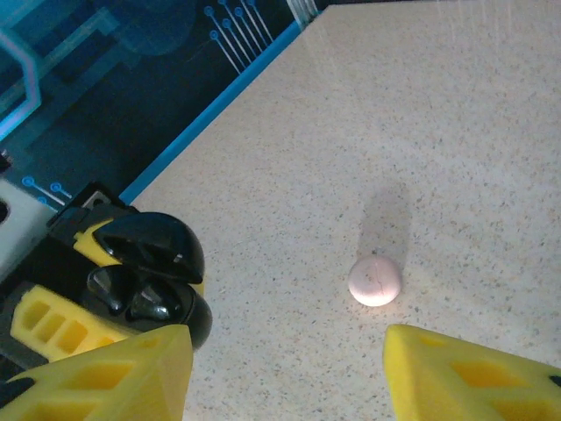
The forward offset of the small pale blob from the gripper's fingertips along the gripper's pointing direction is 18.6 cm.
To bring the tool in line with the small pale blob, nudge it right.
